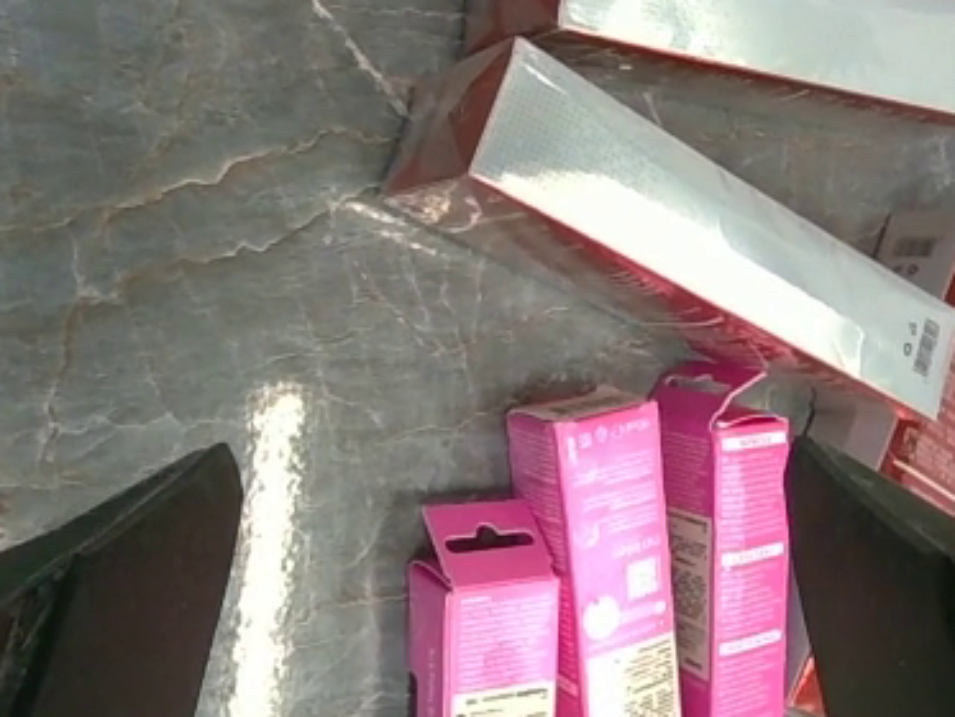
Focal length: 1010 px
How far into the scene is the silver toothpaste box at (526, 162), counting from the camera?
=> approximately 0.248 m
